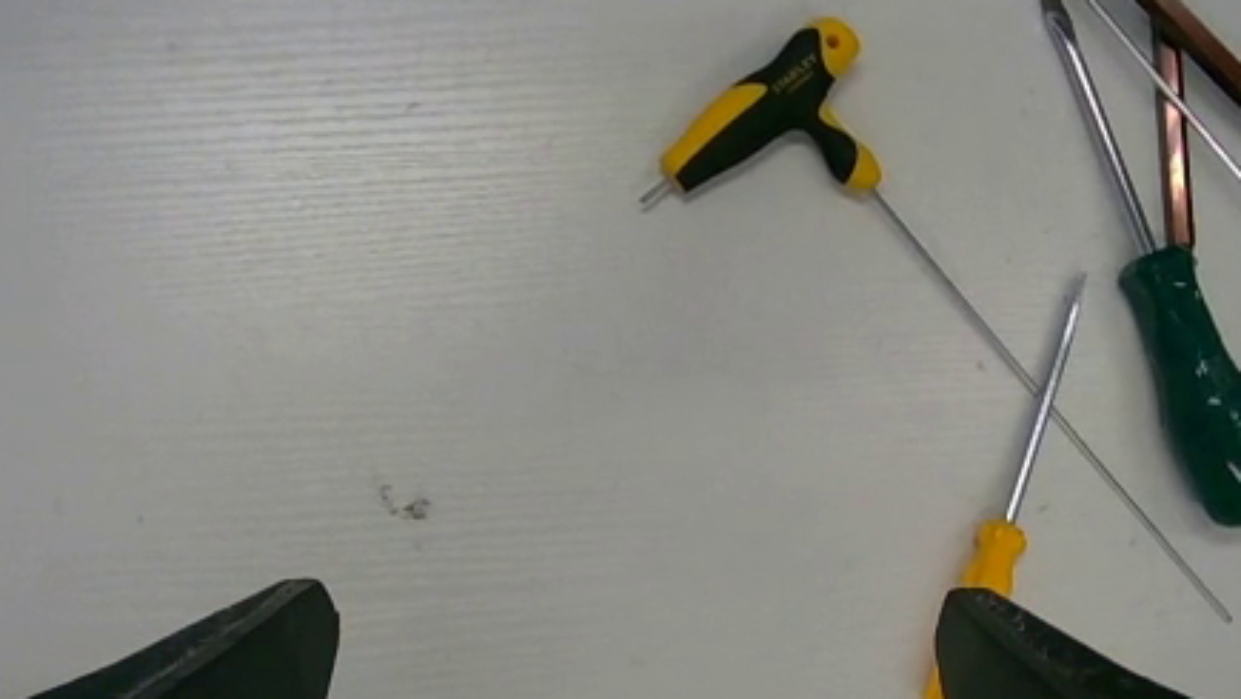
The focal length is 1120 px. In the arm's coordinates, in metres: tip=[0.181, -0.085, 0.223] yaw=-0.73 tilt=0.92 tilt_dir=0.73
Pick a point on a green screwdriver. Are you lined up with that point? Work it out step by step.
Green screwdriver: pixel (1216, 426)
Going straight down, the gripper lands at: (559, 552)
Offset right in the image ≈ 0.216 m
Offset up in the image ≈ 0.044 m
Image right, in the arm's axes = (cos(yaw), sin(yaw)) = (cos(-0.73), sin(-0.73)) = (0.745, -0.667)
Image up, in the arm's axes = (-sin(yaw), cos(yaw)) = (0.667, 0.745)
Move = offset right × image right + offset up × image up = 0.216 × (0.745, -0.667) + 0.044 × (0.667, 0.745) = (0.190, -0.111) m
New position = tip + move = (0.181, -0.085) + (0.190, -0.111) = (0.371, -0.196) m
Distance to move = √(0.190² + (-0.111)²) = 0.220 m
Lined up (within 0.02 m)? 0.220 ≥ 0.02, so no
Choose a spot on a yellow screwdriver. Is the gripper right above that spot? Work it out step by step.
Yellow screwdriver: pixel (1002, 540)
Going straight down, the gripper lands at: (559, 552)
Offset right in the image ≈ 0.147 m
Offset up in the image ≈ 0.005 m
Image right, in the arm's axes = (cos(yaw), sin(yaw)) = (cos(-0.73), sin(-0.73)) = (0.745, -0.667)
Image up, in the arm's axes = (-sin(yaw), cos(yaw)) = (0.667, 0.745)
Move = offset right × image right + offset up × image up = 0.147 × (0.745, -0.667) + 0.005 × (0.667, 0.745) = (0.113, -0.094) m
New position = tip + move = (0.181, -0.085) + (0.113, -0.094) = (0.294, -0.179) m
Distance to move = √(0.113² + (-0.094)²) = 0.147 m
Lined up (within 0.02 m)? 0.147 ≥ 0.02, so no
